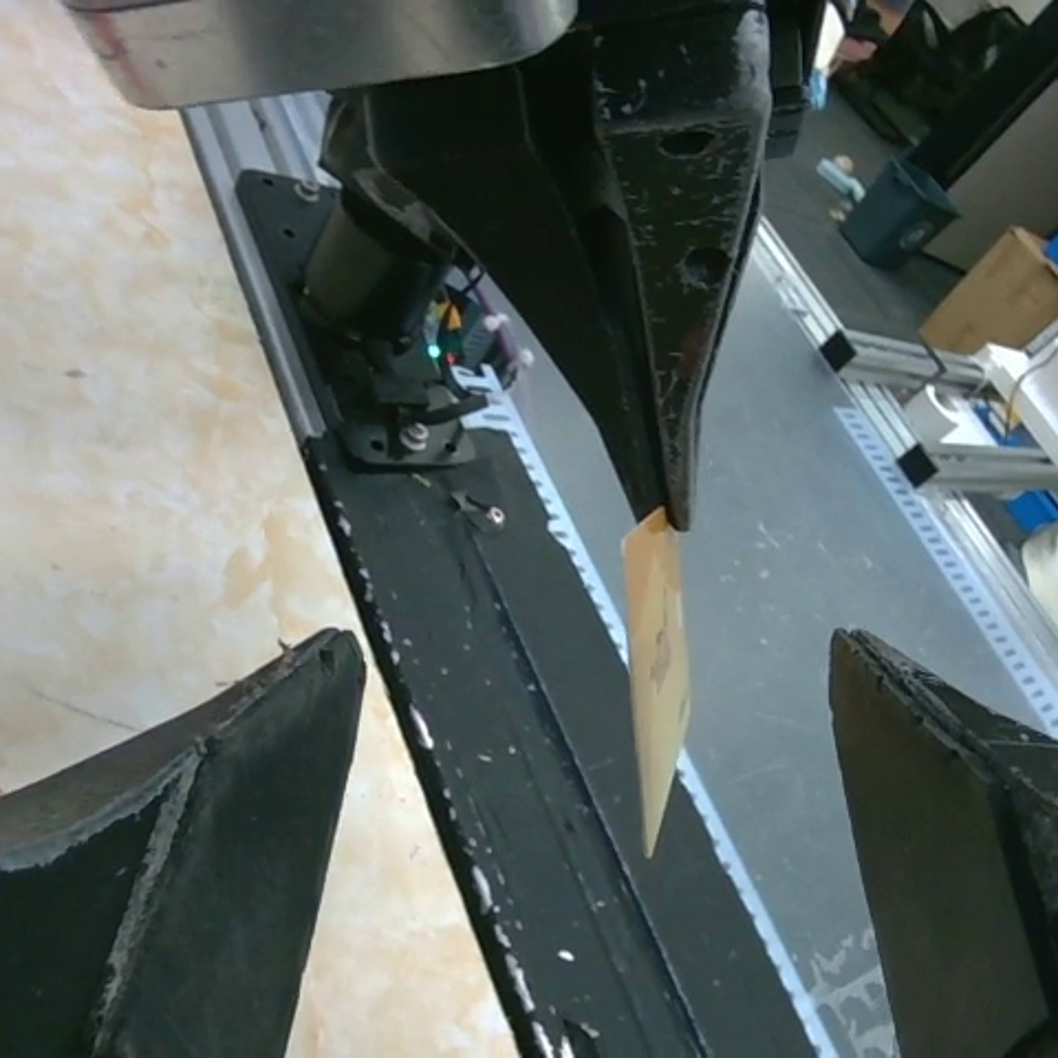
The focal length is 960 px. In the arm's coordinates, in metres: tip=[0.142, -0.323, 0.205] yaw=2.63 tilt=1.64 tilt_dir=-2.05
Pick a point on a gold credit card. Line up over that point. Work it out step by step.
Gold credit card: at (649, 549)
Going straight down, the gripper lands at: (253, 1018)
Gap right in the picture: about 0.021 m
Gap up in the picture: about 0.043 m
Picture right, in the arm's axes = (cos(yaw), sin(yaw)) = (cos(2.63), sin(2.63)) = (-0.872, 0.490)
Picture up, in the arm's axes = (-sin(yaw), cos(yaw)) = (-0.490, -0.872)
Move = gap right * picture right + gap up * picture up = 0.021 * (-0.872, 0.490) + 0.043 * (-0.490, -0.872) = (-0.039, -0.027) m
Goal = tip + move = (0.142, -0.323) + (-0.039, -0.027) = (0.103, -0.350) m
Length of the move = sqrt((-0.039)^2 + (-0.027)^2) = 0.047 m
Lined up before the move (within 0.02 m)? 0.047 >= 0.02, so no
